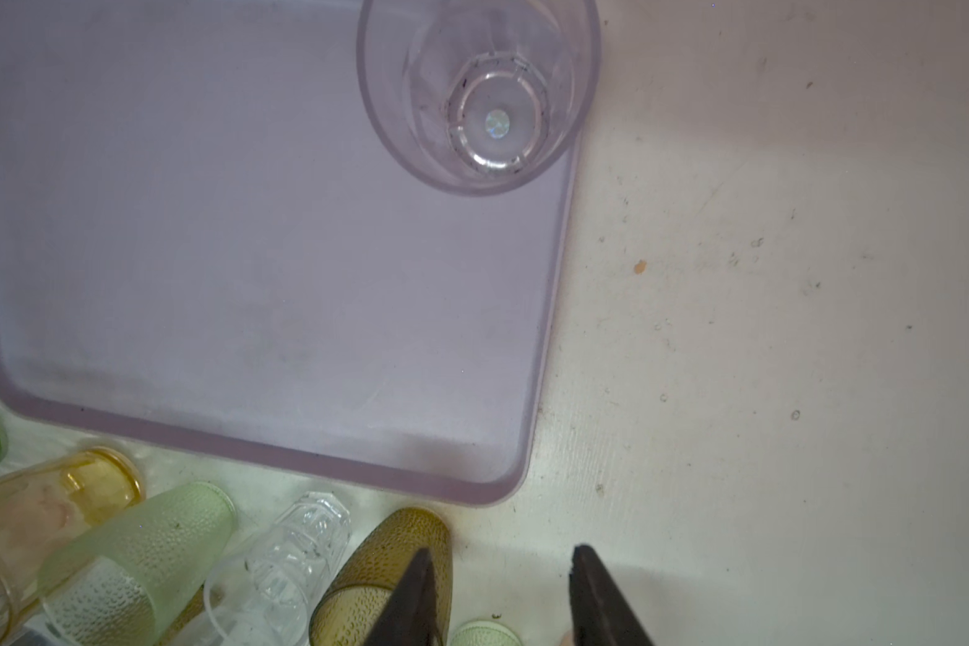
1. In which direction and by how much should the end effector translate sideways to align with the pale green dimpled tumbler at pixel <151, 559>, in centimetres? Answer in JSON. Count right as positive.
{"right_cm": -20.0}
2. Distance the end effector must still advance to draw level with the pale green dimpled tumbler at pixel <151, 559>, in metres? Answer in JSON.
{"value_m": 0.093}
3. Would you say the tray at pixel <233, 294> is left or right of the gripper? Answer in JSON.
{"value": "left"}
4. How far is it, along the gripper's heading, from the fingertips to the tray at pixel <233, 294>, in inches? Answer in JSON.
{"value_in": 7.3}
